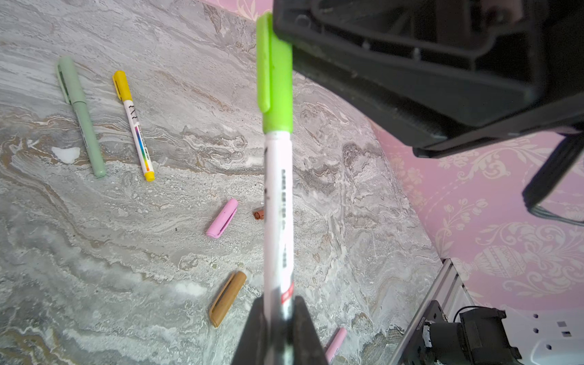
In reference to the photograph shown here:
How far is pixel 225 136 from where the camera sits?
357mm

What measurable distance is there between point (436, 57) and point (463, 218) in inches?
29.82

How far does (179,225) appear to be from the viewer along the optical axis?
26.2 centimetres

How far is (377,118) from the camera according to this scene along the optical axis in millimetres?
101

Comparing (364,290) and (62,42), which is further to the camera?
(364,290)

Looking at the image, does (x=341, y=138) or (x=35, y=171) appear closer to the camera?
(x=35, y=171)

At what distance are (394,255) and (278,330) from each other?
524mm

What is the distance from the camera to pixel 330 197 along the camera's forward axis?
46.4 cm

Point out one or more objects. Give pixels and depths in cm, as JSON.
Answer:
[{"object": "capped sage green pen", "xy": [81, 118], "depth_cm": 23.0}, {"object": "lime green cap", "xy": [277, 82], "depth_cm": 7.7}, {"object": "yellow-capped white pen", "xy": [133, 124], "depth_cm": 26.3}, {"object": "white printed pen", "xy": [277, 206], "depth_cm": 7.6}]

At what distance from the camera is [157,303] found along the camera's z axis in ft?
0.729

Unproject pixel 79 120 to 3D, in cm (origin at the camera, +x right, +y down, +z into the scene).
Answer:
(-22.3, -6.1, 22.9)

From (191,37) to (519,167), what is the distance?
785 millimetres

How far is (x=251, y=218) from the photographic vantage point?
32.8cm

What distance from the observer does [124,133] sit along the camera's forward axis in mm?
262

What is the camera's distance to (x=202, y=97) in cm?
35.9

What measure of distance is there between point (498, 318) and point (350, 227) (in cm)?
25.2

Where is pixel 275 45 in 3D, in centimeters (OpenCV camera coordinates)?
(-0.6, -4.4, 7.8)

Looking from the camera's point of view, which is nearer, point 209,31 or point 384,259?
point 209,31
